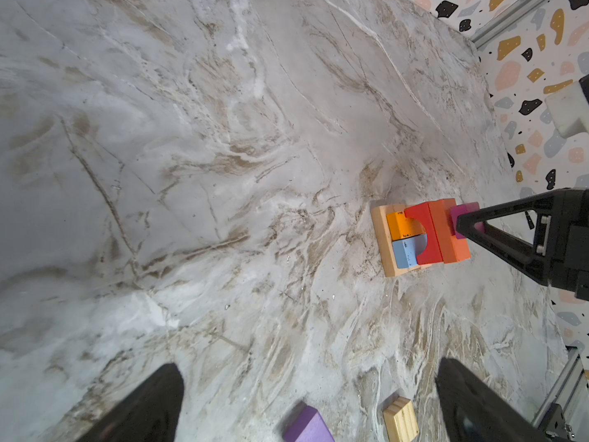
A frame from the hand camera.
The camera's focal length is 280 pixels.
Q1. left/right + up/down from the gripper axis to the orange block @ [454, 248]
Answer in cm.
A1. right 14.2 cm, then down 5.9 cm

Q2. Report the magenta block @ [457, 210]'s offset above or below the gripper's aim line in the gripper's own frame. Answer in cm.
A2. down 2.7 cm

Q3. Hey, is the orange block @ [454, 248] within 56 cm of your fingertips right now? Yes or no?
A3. yes

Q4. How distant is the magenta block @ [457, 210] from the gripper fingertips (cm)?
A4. roughly 23.4 cm

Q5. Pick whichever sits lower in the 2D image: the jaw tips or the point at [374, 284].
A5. the jaw tips

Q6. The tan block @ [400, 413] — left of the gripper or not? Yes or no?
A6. no

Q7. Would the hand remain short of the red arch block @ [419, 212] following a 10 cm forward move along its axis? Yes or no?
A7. yes

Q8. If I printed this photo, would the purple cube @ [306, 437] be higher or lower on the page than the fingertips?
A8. lower

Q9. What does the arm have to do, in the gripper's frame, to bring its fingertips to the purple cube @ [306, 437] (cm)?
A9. left 0.3 cm, then down 14.2 cm, then forward 5.7 cm

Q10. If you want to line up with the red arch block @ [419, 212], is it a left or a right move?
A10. right

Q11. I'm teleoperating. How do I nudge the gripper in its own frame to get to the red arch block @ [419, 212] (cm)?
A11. right 11.7 cm, then down 4.0 cm, then forward 20.7 cm

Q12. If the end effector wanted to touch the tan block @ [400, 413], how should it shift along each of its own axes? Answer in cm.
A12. right 8.6 cm, then down 18.8 cm, then forward 10.0 cm

